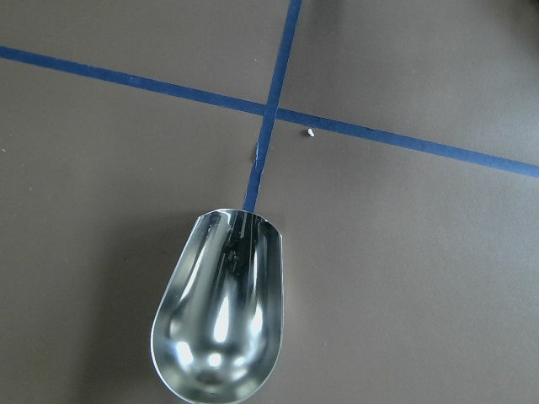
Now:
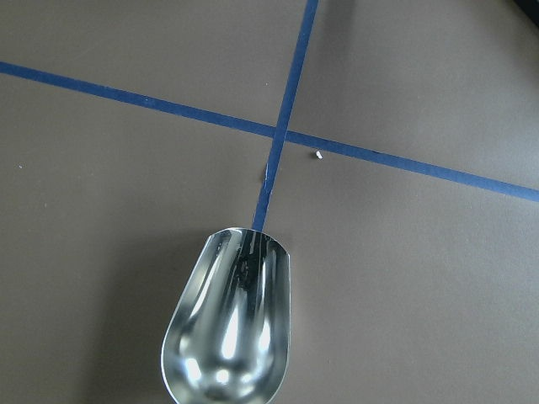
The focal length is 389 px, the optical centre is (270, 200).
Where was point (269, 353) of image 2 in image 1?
[262, 336]
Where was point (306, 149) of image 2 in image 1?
[298, 127]
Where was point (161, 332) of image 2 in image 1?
[152, 317]
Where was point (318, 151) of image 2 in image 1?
[310, 128]
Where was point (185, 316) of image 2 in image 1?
[175, 300]
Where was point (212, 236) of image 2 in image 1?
[201, 218]
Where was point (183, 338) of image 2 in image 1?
[173, 322]
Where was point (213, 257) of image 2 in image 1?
[203, 239]
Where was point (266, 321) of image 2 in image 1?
[259, 303]
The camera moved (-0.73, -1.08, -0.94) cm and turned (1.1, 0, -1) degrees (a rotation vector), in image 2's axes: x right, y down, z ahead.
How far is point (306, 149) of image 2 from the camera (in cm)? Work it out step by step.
Match in image 1: (298, 127)
Lens distortion: small
Corrected for the turn = (298, 127) rotated by (-1.1, 0, 1) degrees = (299, 135)
Disparity in y = 135 - 149 = -14 px
Pixels from centre = 135 - 200 = -65 px
Depth = (focal length × move down - pixels from centre × move ahead) / disparity = (389 × (-1.08) - (-65) × (-0.94)) / (-14) = (-420.12 - 61.1) / (-14) = -481.22 / (-14) = 34.4 cm
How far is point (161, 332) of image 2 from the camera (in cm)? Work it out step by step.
Match in image 1: (152, 317)
Lens distortion: small
Corrected for the turn = (152, 317) rotated by (-1.1, 0, 1) degrees = (149, 323)
Disparity in x = 149 - 161 = -12 px
Pixels from centre = 149 - 270 = -121 px
Depth = (focal length × move right - pixels from centre × move ahead) / disparity = (389 × (-0.73) - (-121) × (-0.94)) / (-12) = (-283.97 - 113.74) / (-12) = -397.71 / (-12) = 33.1 cm
